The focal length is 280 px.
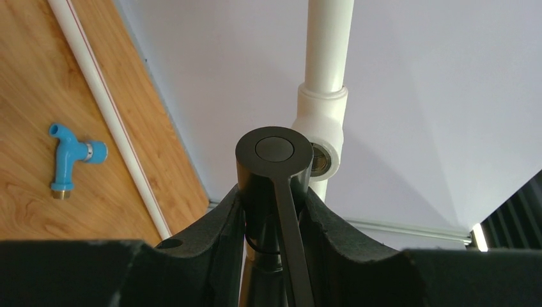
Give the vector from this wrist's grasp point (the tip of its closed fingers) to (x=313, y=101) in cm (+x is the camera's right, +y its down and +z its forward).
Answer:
(2.5, -5.2, 2.6)

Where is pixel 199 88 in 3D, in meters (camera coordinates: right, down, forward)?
(-0.180, -0.160, 0.652)

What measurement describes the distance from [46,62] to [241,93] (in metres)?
0.356

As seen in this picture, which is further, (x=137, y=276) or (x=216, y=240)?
(x=216, y=240)

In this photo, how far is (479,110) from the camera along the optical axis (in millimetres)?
580

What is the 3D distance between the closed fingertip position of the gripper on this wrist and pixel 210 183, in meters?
0.868

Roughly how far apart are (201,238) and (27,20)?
0.448m

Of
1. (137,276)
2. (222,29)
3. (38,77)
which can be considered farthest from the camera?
(222,29)

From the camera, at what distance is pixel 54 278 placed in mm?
32

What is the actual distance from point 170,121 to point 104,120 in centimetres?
24.7

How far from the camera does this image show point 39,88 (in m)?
0.374

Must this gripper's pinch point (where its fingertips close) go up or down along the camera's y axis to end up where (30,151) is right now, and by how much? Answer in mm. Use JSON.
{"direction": "up", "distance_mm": 23}

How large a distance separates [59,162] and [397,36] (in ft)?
1.918

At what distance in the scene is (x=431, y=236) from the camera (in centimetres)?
98.8

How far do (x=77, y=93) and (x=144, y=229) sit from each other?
350mm

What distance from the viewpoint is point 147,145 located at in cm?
62.8

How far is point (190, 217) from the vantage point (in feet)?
2.926

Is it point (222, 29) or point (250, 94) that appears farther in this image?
point (250, 94)

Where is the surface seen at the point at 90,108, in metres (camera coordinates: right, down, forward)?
(-0.311, -0.080, 0.458)

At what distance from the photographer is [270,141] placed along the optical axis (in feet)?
0.356

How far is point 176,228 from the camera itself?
80.6 cm

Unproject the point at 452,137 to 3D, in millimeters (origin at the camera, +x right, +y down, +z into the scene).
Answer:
(416, -45, 645)

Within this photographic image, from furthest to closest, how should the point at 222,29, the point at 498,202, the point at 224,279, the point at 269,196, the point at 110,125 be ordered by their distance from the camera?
1. the point at 498,202
2. the point at 222,29
3. the point at 110,125
4. the point at 269,196
5. the point at 224,279

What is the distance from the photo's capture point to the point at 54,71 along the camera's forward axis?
1.280 feet

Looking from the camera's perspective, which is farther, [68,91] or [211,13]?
[211,13]

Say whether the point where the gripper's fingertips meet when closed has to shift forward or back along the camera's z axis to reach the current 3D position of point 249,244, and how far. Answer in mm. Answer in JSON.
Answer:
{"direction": "back", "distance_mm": 25}

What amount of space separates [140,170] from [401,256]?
619 millimetres
